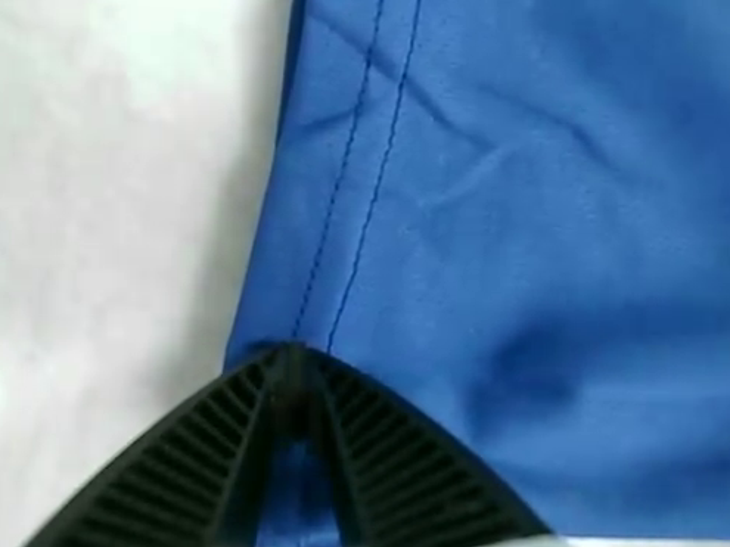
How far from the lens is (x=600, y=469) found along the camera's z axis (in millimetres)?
144

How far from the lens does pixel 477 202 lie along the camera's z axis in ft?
0.444

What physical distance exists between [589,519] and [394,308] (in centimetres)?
6.2

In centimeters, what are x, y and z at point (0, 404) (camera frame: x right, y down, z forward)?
(-7.6, 2.7, 13.7)

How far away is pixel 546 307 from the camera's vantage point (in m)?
0.140

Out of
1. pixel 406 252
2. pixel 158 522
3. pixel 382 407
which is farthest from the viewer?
pixel 406 252

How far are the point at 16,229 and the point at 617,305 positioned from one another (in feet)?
0.406

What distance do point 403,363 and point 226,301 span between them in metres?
0.039

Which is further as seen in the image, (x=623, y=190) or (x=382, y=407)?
(x=623, y=190)

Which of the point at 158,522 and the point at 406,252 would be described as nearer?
the point at 158,522

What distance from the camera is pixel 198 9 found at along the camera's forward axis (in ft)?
0.426

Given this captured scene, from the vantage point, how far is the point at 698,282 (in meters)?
0.142

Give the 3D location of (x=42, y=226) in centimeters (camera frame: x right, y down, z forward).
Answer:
(-6.5, -1.0, 13.3)

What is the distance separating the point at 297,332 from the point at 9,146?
0.068 meters

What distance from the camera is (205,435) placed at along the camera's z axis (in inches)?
4.04

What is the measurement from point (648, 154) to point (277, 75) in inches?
3.01

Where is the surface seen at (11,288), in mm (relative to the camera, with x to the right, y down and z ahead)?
(-72, 3, 134)

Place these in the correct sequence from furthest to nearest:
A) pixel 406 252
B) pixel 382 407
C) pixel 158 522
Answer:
pixel 406 252, pixel 382 407, pixel 158 522

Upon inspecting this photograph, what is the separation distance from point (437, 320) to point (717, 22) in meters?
0.080

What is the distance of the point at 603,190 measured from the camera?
0.453 ft

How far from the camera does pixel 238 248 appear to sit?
13.7cm

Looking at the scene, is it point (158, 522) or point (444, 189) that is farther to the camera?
point (444, 189)

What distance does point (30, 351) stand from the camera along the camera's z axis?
136 millimetres
